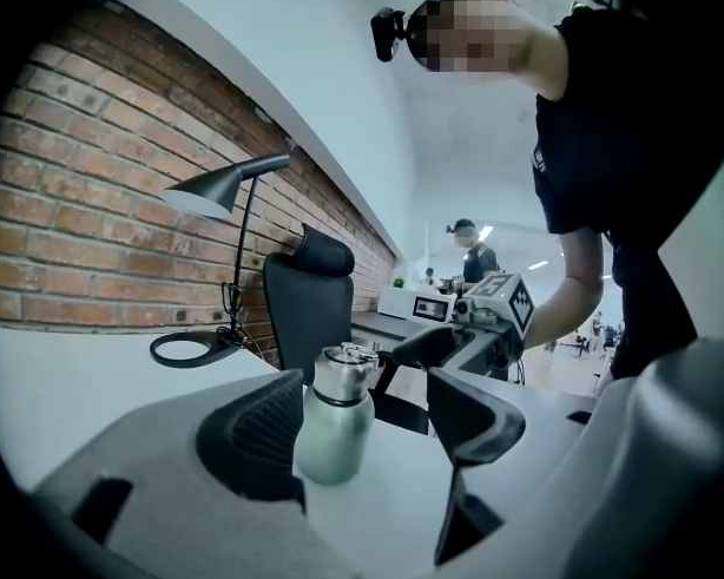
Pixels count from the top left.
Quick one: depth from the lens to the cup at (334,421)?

Depth: 13.5 centimeters.

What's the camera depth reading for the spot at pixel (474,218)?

205.9 centimeters, roughly.

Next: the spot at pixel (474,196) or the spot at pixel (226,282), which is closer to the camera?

The spot at pixel (226,282) sits closer.

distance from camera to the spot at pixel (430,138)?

Roughly 188.2 centimeters from the viewpoint.

